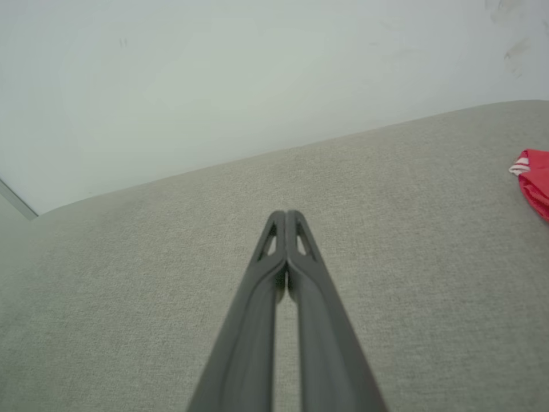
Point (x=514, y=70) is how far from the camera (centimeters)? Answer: 51.5cm
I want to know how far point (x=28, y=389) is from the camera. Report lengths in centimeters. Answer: 26.1cm
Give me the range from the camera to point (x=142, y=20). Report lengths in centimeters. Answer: 55.6cm
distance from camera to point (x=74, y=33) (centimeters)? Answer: 58.8cm
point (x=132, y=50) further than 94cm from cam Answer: no
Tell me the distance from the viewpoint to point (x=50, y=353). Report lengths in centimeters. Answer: 28.2cm
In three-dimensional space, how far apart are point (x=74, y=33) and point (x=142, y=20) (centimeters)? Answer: 16.7cm
